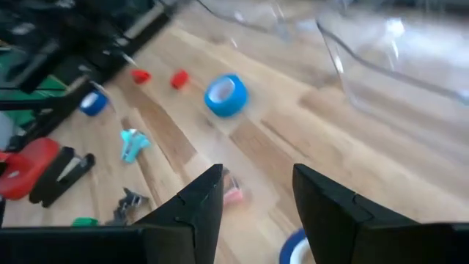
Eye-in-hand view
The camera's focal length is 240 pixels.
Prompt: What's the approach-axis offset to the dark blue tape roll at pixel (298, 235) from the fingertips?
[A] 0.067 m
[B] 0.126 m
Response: A

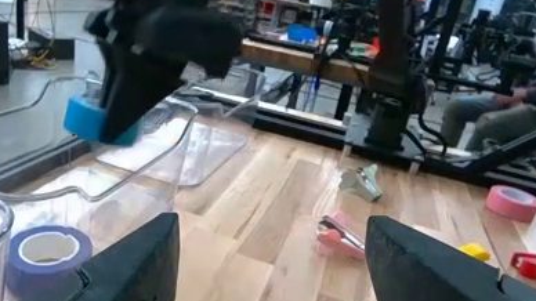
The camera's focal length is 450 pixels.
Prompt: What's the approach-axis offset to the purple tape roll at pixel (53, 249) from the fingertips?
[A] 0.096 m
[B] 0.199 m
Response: B

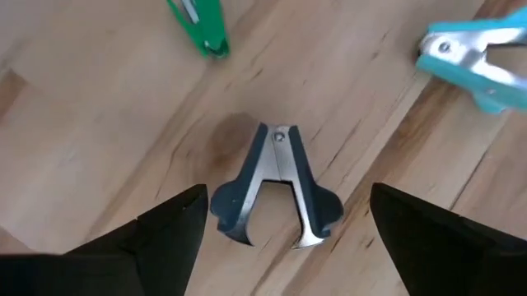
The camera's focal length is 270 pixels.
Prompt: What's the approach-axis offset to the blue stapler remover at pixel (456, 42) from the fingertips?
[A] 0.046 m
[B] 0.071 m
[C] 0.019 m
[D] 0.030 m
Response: A

